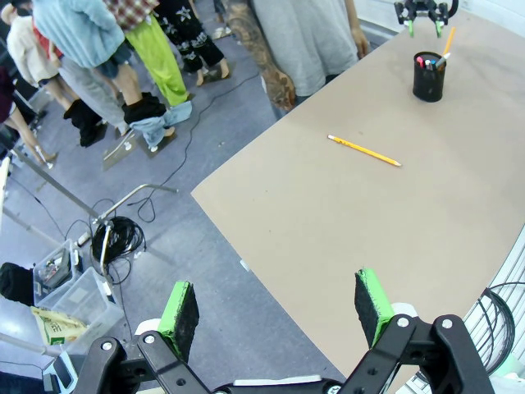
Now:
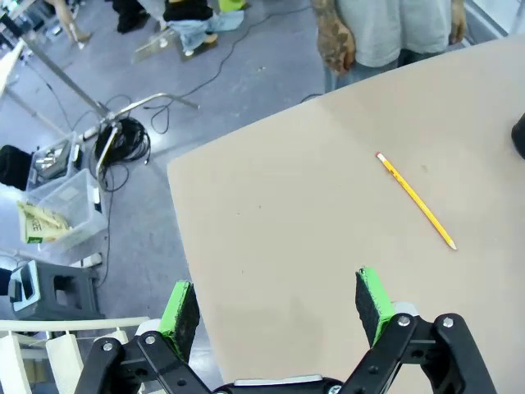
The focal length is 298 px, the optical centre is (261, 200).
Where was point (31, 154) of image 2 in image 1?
[30, 270]
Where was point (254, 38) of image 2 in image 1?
[207, 121]
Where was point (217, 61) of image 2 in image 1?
[181, 149]
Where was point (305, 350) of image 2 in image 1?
[333, 258]
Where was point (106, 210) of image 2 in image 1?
[118, 300]
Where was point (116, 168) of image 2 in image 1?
[118, 262]
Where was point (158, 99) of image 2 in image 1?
[139, 193]
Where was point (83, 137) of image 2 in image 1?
[77, 244]
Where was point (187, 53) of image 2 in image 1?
[152, 149]
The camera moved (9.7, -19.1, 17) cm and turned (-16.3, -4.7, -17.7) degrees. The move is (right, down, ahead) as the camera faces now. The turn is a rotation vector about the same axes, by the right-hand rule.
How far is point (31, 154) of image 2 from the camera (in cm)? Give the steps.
In image 1: (30, 270)
Lens distortion: too large to triangulate
Depth by eye: about 184.1 cm
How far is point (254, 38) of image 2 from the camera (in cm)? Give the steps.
In image 1: (207, 121)
Lens distortion: too large to triangulate
Depth by eye: about 184.4 cm
